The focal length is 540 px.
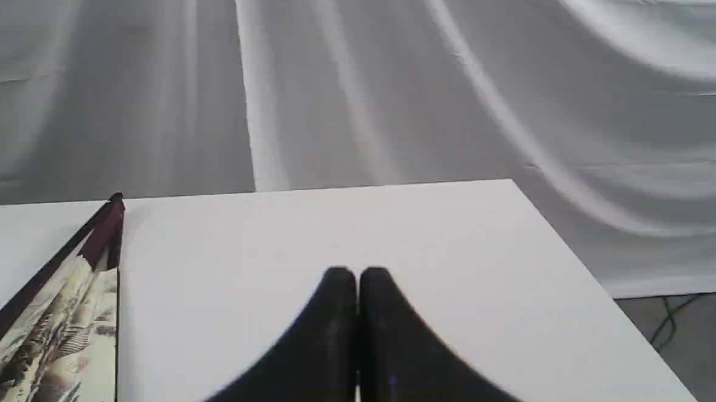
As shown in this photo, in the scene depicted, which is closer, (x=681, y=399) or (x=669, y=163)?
(x=681, y=399)

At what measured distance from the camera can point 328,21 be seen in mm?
813

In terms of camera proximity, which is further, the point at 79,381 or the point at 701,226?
the point at 701,226

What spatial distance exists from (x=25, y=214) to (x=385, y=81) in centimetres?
53.1

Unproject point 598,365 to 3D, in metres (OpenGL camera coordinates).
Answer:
(0.175, -0.120, -0.404)

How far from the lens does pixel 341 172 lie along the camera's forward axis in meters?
0.918

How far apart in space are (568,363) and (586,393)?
30mm

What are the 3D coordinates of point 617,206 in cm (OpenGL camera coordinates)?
(49.2, -1.0, -104.1)

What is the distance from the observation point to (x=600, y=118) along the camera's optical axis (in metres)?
0.953

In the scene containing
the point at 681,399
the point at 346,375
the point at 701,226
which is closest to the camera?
the point at 346,375

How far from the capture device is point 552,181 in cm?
99.1

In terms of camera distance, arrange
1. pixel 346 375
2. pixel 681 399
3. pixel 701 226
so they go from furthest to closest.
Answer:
pixel 701 226
pixel 681 399
pixel 346 375

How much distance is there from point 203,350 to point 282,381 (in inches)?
14.73

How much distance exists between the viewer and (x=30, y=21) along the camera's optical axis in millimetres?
745

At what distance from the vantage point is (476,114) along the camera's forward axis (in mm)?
913

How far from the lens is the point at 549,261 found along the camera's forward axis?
535 mm

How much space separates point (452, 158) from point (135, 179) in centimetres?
52.6

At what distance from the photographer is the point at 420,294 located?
0.480 metres

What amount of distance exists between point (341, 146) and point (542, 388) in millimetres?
584

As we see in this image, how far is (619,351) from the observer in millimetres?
419

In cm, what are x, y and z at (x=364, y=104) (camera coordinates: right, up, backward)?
(1.0, 15.7, -87.5)

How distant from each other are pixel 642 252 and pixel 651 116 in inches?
11.67

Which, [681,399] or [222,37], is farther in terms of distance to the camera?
[222,37]
